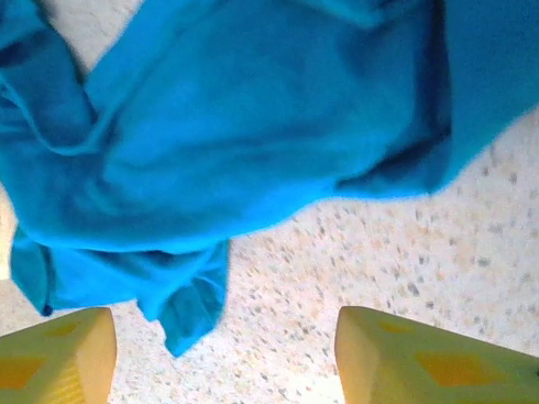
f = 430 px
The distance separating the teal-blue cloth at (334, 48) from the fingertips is 3.9 in.
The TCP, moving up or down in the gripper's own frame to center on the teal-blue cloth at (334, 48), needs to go 1.7 in up.
